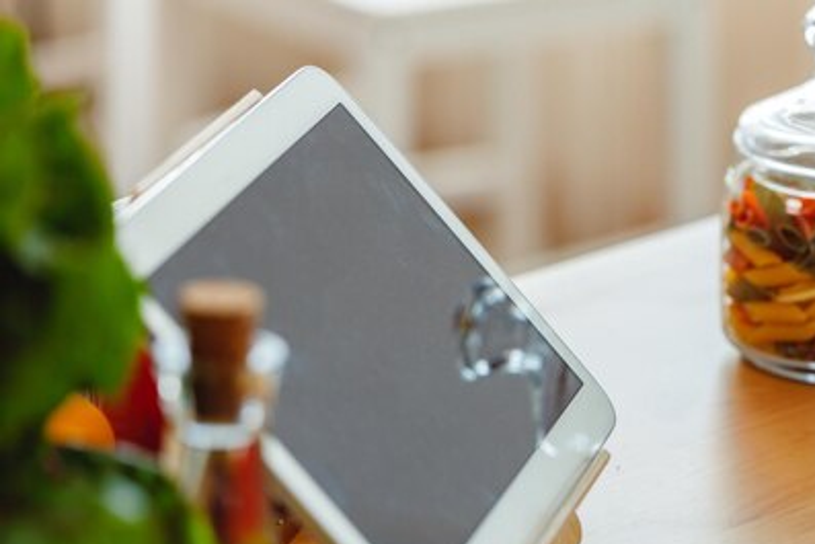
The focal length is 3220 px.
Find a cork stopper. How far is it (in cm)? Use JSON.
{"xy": [220, 343], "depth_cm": 93.8}
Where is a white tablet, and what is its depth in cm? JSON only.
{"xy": [382, 352], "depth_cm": 119.5}
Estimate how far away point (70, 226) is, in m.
0.966
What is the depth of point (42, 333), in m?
0.950
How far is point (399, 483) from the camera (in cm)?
116.5
